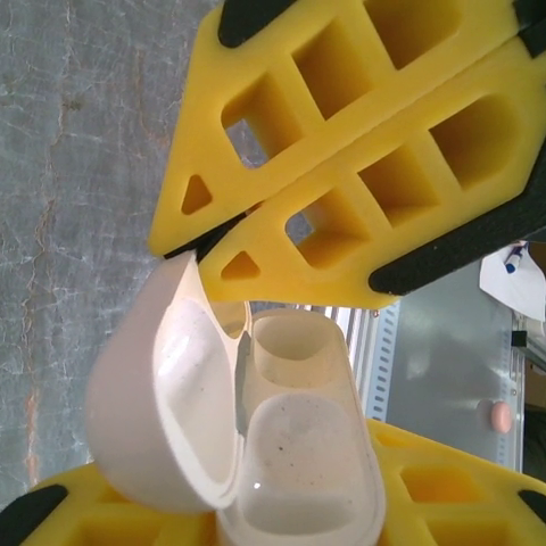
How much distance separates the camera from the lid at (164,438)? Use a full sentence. In this image, the depth of the lid at (164,438) is roughly 4.9 cm.
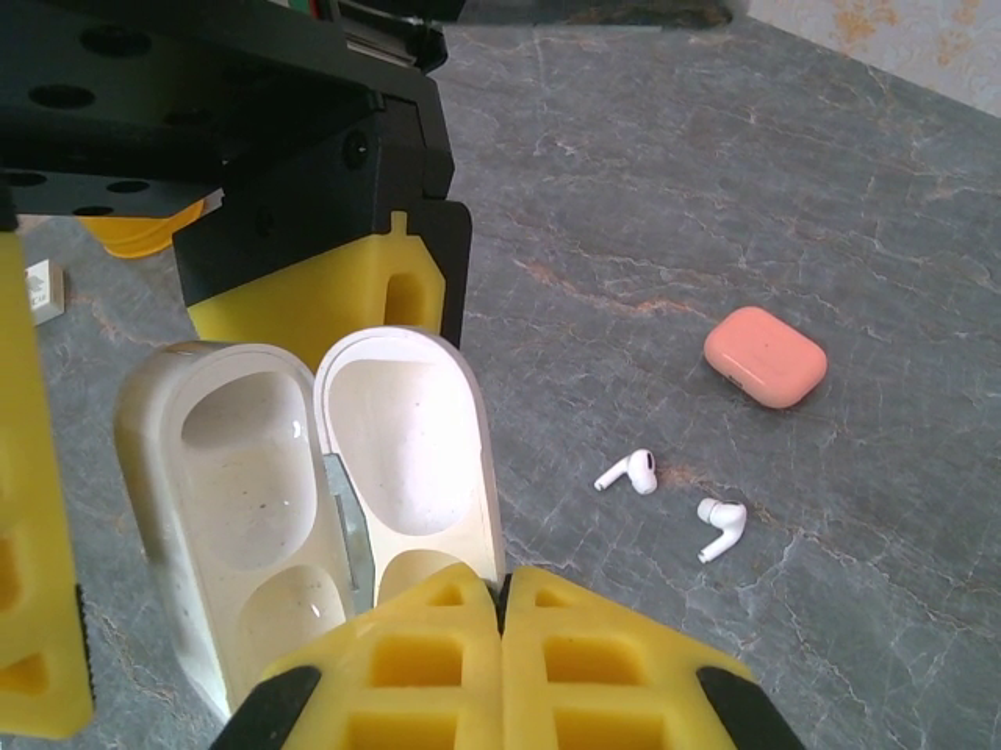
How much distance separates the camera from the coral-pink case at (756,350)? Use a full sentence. In this image, the depth of the coral-pink case at (756,350) is roughly 32.7 cm.
